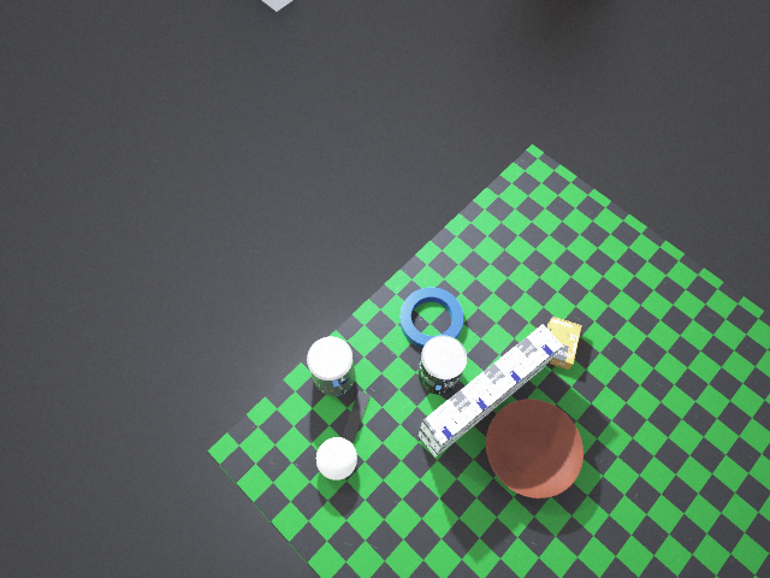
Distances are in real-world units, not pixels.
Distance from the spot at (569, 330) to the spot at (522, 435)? 0.204 m.
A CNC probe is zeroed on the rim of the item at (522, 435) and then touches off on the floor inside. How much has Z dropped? 0.043 m.
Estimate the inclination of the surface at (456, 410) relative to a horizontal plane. 0 degrees.
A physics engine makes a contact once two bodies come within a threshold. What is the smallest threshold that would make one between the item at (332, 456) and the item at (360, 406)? 0.014 m.
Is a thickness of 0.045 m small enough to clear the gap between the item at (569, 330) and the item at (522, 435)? Yes.
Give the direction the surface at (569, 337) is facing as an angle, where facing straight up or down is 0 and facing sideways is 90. 0 degrees.
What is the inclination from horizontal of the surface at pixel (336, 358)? 0 degrees.
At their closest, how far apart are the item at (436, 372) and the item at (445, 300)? 0.009 m.
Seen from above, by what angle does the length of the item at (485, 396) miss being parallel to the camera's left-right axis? 38 degrees.
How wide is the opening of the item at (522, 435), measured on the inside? 0.154 m.
